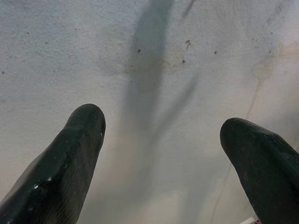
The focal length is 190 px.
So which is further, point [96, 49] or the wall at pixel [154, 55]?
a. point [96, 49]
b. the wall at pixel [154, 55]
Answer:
b. the wall at pixel [154, 55]
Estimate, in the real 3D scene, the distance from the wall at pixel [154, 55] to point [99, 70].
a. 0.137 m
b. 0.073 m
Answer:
b. 0.073 m
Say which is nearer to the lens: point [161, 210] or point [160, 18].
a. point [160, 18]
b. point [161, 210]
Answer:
a. point [160, 18]
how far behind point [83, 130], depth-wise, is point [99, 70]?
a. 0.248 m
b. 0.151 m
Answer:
b. 0.151 m
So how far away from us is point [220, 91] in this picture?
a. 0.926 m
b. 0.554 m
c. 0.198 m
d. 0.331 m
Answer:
d. 0.331 m
